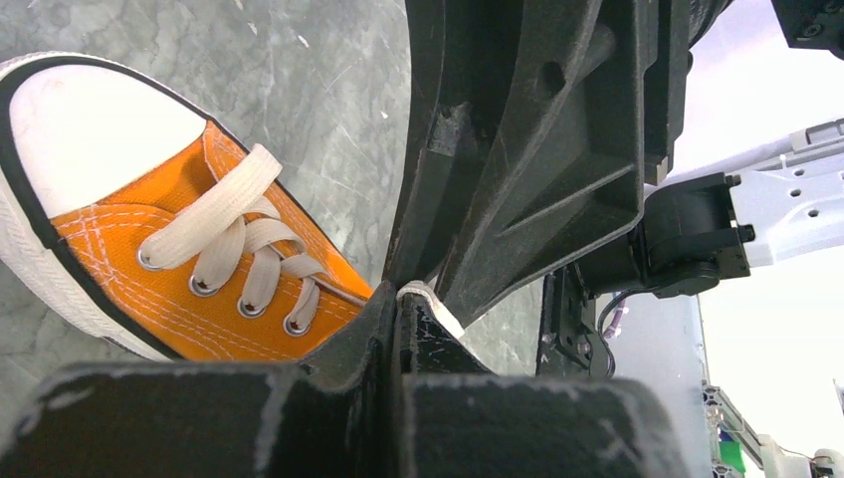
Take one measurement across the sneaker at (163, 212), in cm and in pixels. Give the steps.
True size ≈ 8.5 cm
Edges: (89, 332), (219, 124)
Apparent size = √((219 - 89)² + (332 - 124)²) = 245 px
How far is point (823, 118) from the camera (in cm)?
54.3
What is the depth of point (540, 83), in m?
0.107
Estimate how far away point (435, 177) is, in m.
0.142
